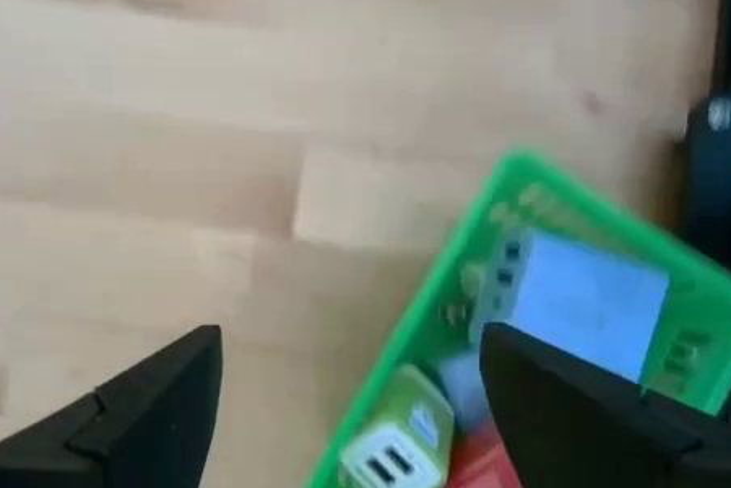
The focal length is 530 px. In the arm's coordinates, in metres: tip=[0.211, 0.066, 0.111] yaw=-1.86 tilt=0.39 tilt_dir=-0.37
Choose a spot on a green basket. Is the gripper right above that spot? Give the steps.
Green basket: at (712, 316)
Spot straight below the gripper: (323, 308)
Gap right in the image ≈ 0.147 m
Gap up in the image ≈ 0.000 m
Image right, in the arm's axes = (cos(yaw), sin(yaw)) = (cos(-1.86), sin(-1.86)) = (-0.285, -0.958)
Image up, in the arm's axes = (-sin(yaw), cos(yaw)) = (0.958, -0.285)
Move = gap right × image right + gap up × image up = 0.147 × (-0.285, -0.958) + 0.000 × (0.958, -0.285) = (-0.042, -0.141) m
Goal = tip + move = (0.211, 0.066) + (-0.042, -0.141) = (0.169, -0.075) m
Length of the move = √((-0.042)² + (-0.141)²) = 0.147 m
Lined up (within 0.02 m)? 0.147 ≥ 0.02, so no
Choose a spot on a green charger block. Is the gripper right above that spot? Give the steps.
Green charger block: at (395, 457)
Spot straight below the gripper: (323, 308)
Gap right in the image ≈ 0.022 m
Gap up in the image ≈ -0.048 m
Image right, in the arm's axes = (cos(yaw), sin(yaw)) = (cos(-1.86), sin(-1.86)) = (-0.285, -0.958)
Image up, in the arm's axes = (-sin(yaw), cos(yaw)) = (0.958, -0.285)
Move = gap right × image right + gap up × image up = 0.022 × (-0.285, -0.958) + (-0.048) × (0.958, -0.285) = (-0.052, -0.007) m
Goal = tip + move = (0.211, 0.066) + (-0.052, -0.007) = (0.159, 0.059) m
Length of the move = √((-0.052)² + (-0.007)²) = 0.052 m
Lined up (within 0.02 m)? 0.052 ≥ 0.02, so no
